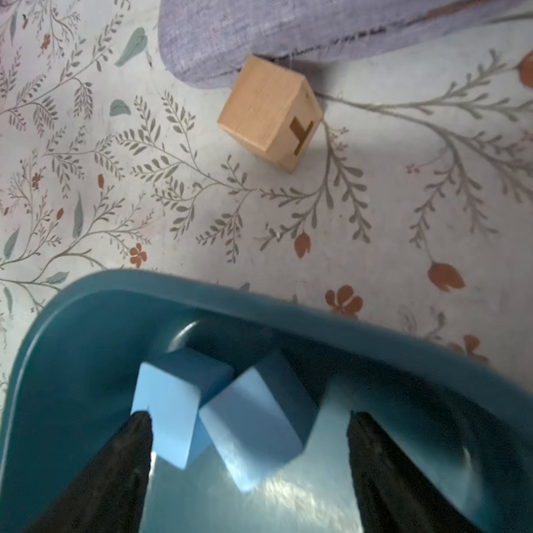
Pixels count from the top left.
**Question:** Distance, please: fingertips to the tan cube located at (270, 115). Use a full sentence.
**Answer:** Distance from the claw tips to the tan cube located at (270, 115) is estimated at 4 inches.

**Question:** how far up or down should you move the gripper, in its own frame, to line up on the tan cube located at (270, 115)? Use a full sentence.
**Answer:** The up/down move of the end effector in its own frame that lines it up with the tan cube located at (270, 115) is 3 inches up.

